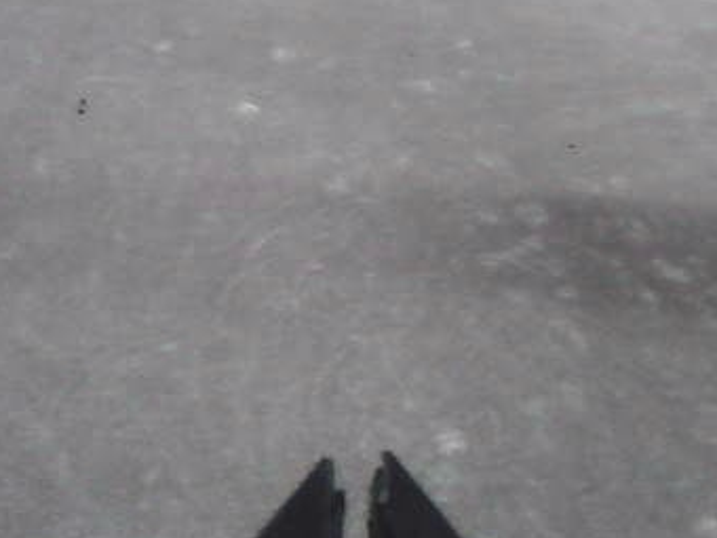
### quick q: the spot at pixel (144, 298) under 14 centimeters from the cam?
No.

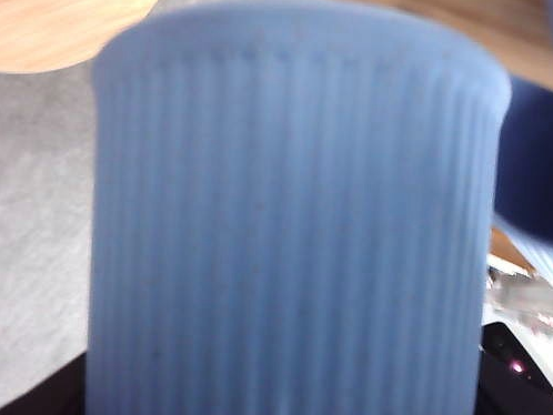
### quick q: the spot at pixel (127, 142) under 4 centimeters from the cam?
No.

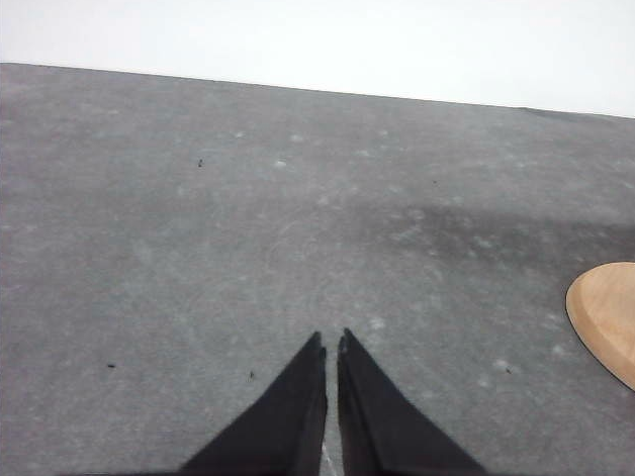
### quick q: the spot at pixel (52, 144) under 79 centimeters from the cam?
Yes.

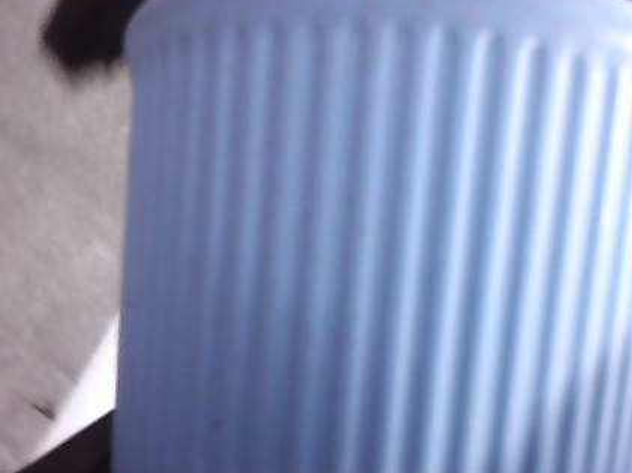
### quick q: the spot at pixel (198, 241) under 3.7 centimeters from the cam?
No.

